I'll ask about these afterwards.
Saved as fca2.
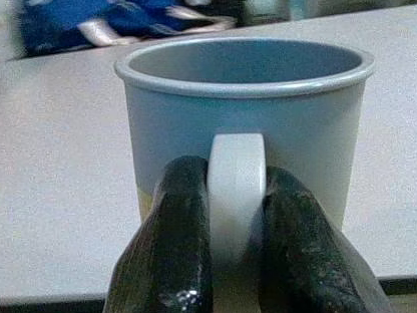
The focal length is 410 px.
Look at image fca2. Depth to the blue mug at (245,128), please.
Somewhere near 9.5 cm.

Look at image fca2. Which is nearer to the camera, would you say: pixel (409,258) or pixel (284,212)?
Pixel (284,212) is in front.

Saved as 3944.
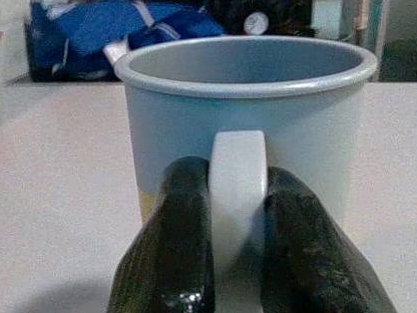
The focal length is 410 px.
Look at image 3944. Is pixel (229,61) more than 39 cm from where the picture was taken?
no

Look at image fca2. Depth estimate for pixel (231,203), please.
I'd say 7.9 cm.

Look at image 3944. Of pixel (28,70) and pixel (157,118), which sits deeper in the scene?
My answer is pixel (28,70).

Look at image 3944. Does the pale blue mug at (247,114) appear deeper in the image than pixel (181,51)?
no

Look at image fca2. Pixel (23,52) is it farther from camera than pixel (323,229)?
yes

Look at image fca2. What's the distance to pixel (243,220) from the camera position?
It's roughly 7.8 cm from the lens.

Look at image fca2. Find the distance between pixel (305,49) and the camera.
Around 14.9 cm.

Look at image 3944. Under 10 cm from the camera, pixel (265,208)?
yes

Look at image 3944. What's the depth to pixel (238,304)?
8.3 cm, roughly.

